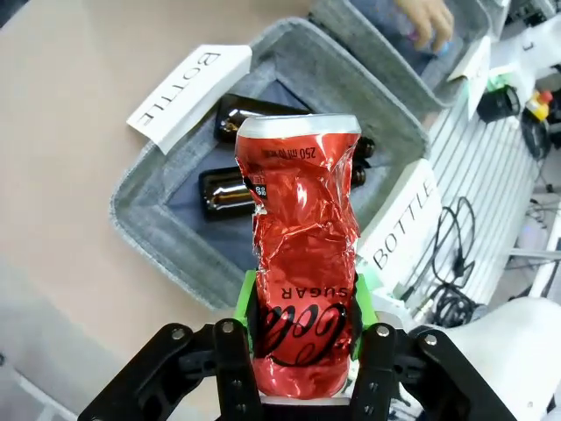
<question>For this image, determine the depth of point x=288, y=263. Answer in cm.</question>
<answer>12.6</answer>
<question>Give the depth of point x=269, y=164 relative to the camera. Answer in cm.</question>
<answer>12.3</answer>
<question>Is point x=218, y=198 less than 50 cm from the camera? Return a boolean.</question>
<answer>True</answer>
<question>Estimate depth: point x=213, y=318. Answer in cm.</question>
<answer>36.7</answer>
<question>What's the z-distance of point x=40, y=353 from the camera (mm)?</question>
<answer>299</answer>
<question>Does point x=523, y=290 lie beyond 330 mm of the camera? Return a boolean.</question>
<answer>True</answer>
